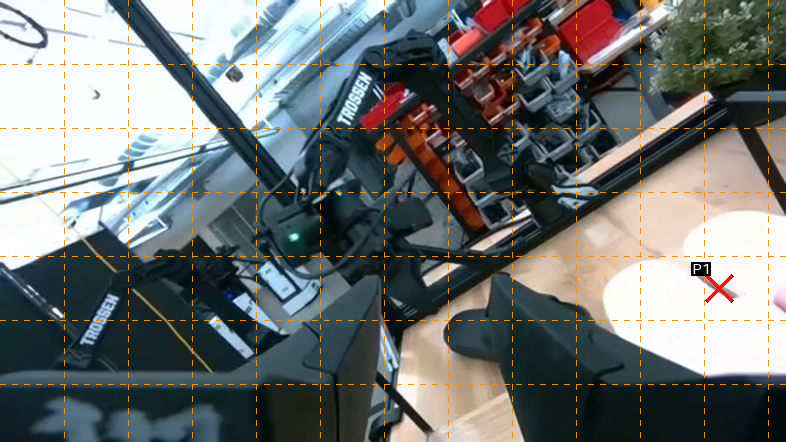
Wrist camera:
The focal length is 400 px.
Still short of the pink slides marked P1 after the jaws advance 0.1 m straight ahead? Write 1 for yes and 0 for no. 1
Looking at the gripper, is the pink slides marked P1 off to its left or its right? Right
